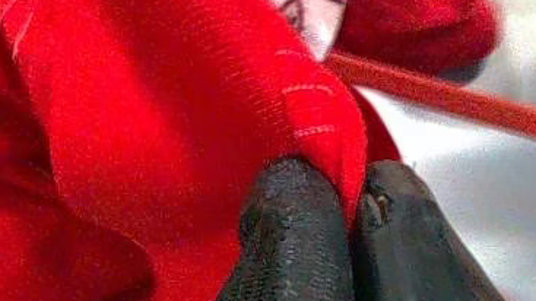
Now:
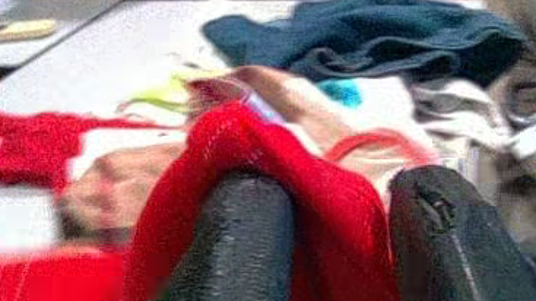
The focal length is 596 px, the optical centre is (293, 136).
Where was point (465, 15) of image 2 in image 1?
out of view
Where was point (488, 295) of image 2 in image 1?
on the gripper
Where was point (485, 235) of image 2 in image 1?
on the gripper
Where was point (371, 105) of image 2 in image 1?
out of view
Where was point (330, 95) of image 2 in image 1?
out of view
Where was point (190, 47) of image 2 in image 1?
out of view
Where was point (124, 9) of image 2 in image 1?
out of view
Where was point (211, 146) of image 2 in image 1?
moved
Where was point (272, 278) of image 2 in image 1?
on the gripper
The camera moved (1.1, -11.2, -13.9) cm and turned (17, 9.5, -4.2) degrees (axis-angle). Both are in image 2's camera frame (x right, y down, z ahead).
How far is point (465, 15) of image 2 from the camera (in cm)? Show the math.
Match in image 1: out of view, so can't triangulate
Estimated depth ≈ 65.9 cm
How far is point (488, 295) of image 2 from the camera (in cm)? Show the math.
Match in image 1: it moves with the camera, so can't triangulate
Estimated depth ≈ 6.3 cm
